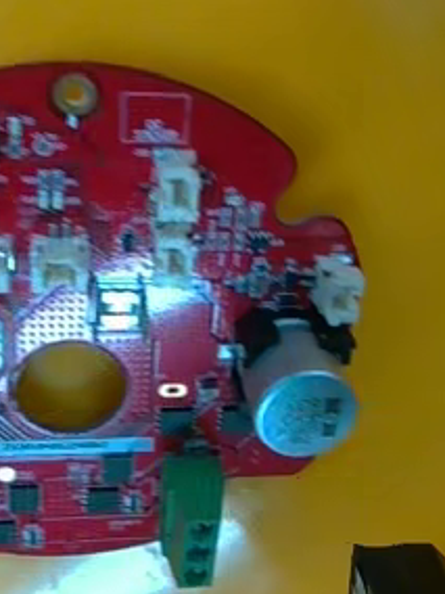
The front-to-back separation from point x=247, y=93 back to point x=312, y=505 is 32 mm.
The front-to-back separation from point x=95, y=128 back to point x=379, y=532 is 54 mm.
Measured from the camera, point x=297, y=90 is 131 mm away.
